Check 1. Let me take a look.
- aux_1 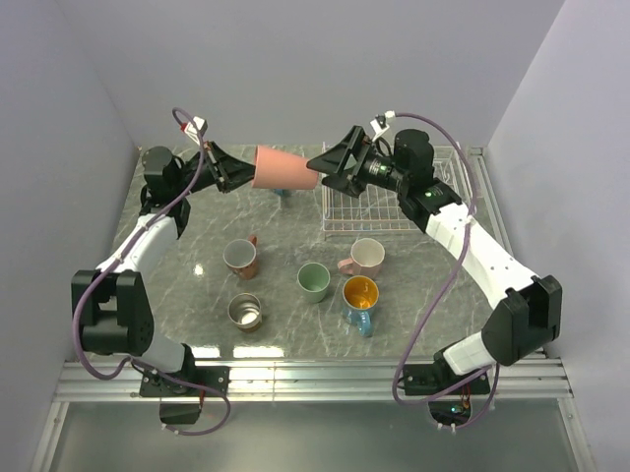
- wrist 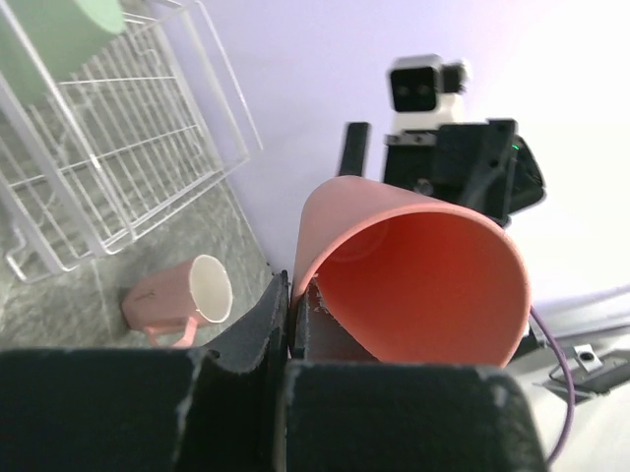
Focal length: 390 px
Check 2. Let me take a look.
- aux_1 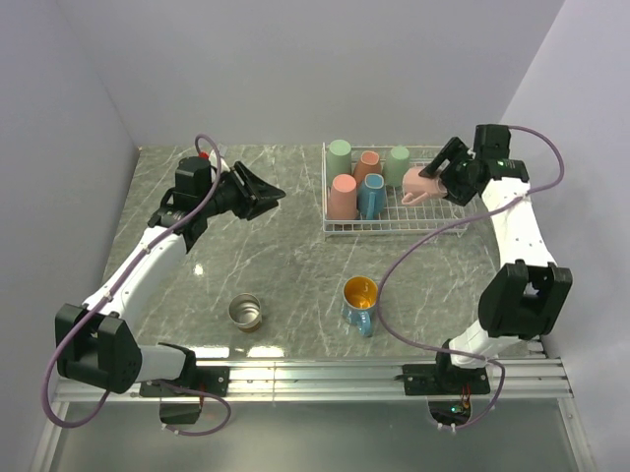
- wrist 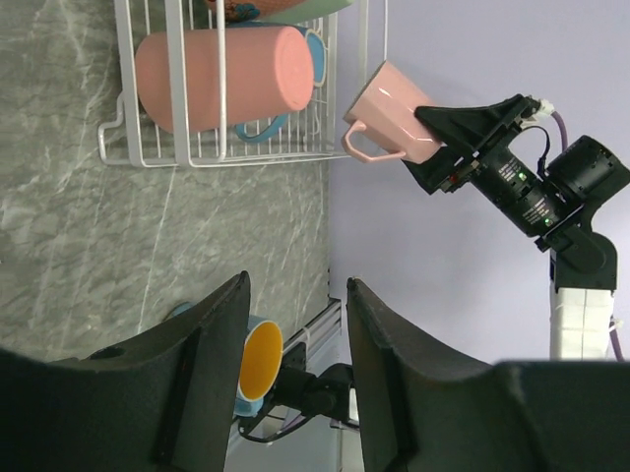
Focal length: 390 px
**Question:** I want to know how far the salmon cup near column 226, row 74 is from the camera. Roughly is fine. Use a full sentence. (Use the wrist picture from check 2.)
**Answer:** Relative to the camera, the salmon cup near column 226, row 74 sits at a depth of 278 mm.

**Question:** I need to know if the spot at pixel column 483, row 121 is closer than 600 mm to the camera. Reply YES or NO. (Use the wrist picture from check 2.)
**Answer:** YES

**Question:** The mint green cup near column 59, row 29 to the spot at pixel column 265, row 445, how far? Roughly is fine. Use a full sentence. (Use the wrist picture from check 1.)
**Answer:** A string stretched from the mint green cup near column 59, row 29 to the spot at pixel column 265, row 445 would measure 351 mm.

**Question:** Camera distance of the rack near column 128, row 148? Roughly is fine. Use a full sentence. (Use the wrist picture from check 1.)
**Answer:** The rack near column 128, row 148 sits 551 mm from the camera.

